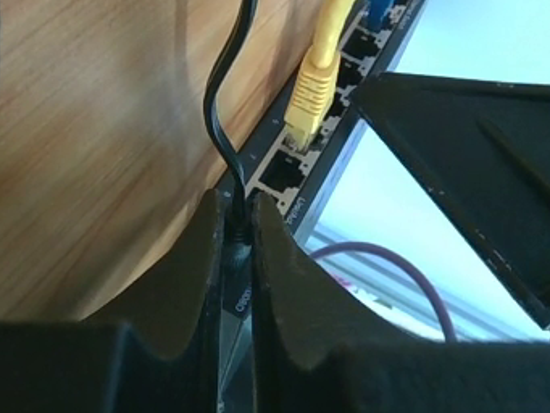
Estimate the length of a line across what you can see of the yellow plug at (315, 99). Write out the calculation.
Physical size ~ 1.0 cm
Edges: (292, 92), (330, 104)
Size in the image = sqrt((330 - 292)**2 + (104 - 92)**2) = 40 px
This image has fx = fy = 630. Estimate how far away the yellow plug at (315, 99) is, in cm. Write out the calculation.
Distance from the camera = focal length * physical size / size in the image = 630 * 1.0 / 40 = 15.8 cm
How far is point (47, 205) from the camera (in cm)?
8.1
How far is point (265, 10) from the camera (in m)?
0.13
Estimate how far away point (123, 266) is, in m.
0.13
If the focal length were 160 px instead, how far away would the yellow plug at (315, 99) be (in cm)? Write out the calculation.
Distance from the camera = focal length * physical size / size in the image = 160 * 1.0 / 40 = 4.0 cm
